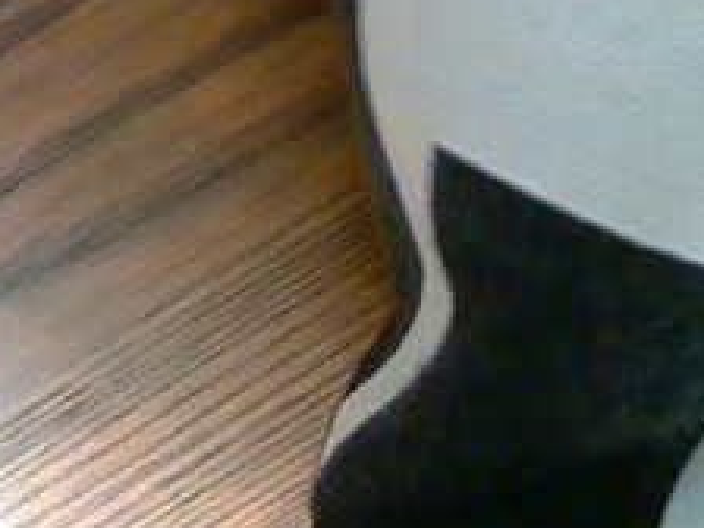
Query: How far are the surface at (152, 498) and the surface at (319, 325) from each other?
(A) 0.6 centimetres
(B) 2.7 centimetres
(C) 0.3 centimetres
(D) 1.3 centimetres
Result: B
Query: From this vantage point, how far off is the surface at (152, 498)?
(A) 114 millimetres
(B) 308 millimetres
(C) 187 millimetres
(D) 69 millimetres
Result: A
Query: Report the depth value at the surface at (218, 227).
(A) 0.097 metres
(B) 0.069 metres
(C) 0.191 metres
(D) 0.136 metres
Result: A
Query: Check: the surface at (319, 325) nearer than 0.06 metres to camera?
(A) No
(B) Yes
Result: A
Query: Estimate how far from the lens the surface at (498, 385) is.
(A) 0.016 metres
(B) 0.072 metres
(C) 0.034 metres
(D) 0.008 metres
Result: B
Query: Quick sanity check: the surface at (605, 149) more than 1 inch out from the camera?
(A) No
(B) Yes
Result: B
